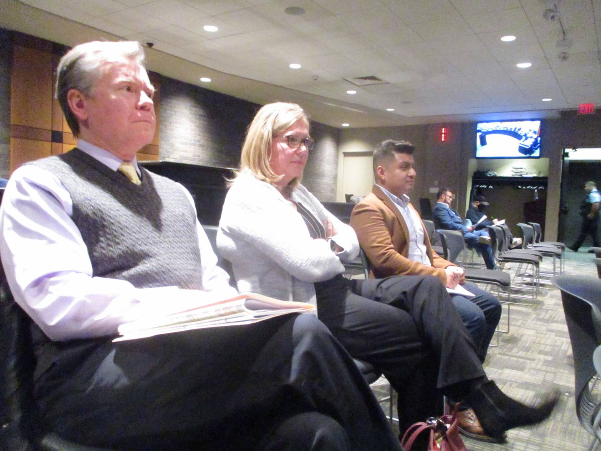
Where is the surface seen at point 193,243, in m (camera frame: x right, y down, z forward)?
(-0.28, 0.05, 1.14)

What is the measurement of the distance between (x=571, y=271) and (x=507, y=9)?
14.3 feet

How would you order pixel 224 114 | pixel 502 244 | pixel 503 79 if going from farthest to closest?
pixel 224 114
pixel 503 79
pixel 502 244

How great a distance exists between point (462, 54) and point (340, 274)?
539 centimetres

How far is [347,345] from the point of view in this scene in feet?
4.47

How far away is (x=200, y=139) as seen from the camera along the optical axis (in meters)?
7.79

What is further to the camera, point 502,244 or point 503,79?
point 503,79

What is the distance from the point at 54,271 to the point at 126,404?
277mm

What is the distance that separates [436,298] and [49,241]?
3.60ft

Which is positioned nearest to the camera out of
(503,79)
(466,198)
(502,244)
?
(502,244)

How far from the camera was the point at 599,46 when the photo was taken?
5.48m

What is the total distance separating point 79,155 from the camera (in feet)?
3.32

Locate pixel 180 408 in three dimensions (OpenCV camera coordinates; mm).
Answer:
(-215, 326, 780)

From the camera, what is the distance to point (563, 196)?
381 inches

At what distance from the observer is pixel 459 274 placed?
199cm

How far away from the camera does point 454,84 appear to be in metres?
7.32

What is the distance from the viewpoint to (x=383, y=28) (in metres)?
5.08

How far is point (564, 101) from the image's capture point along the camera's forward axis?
8.30 m

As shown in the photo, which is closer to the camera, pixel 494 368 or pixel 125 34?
pixel 494 368

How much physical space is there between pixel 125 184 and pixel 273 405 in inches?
23.9

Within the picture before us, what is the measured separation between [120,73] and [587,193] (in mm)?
11170

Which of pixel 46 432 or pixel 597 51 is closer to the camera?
pixel 46 432

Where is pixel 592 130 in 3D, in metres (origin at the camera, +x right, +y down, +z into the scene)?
(6.09, -1.97, 9.09)
